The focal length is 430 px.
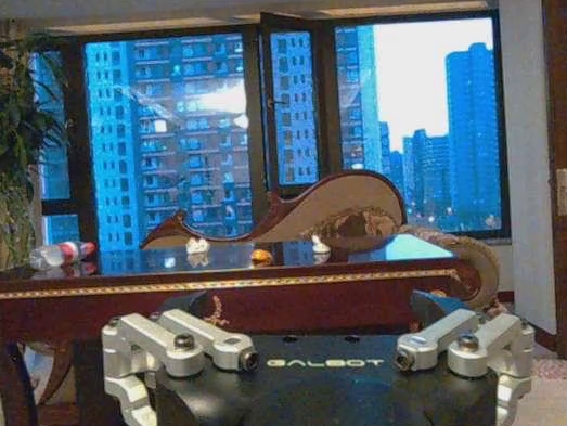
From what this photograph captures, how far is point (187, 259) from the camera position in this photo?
113.7cm

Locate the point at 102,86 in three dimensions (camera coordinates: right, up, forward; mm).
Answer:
(-1373, 968, 3222)

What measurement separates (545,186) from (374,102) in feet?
4.704

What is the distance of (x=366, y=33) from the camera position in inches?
124.52

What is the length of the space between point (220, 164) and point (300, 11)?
50.25 inches

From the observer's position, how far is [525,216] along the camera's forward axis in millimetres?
2371

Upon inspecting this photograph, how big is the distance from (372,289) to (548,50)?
181.5cm

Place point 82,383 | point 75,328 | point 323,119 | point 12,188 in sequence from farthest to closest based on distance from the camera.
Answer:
point 323,119, point 12,188, point 82,383, point 75,328

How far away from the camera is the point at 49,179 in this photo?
10.727 feet

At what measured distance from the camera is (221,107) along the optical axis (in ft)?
10.645

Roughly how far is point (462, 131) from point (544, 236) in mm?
1281

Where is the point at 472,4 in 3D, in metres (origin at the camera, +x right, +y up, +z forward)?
(1.399, 1.543, 3.059)

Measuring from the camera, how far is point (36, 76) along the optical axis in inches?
121.06

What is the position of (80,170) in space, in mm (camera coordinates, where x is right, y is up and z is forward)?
(-1544, 325, 3258)

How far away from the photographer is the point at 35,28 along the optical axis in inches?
117.56

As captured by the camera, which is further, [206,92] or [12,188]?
[206,92]

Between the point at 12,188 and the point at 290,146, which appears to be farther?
the point at 290,146

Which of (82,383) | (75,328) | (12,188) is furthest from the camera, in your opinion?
(12,188)

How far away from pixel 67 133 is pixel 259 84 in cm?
148.6

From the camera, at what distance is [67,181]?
3.270 meters

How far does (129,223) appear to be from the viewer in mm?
3310

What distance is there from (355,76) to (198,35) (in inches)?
48.17
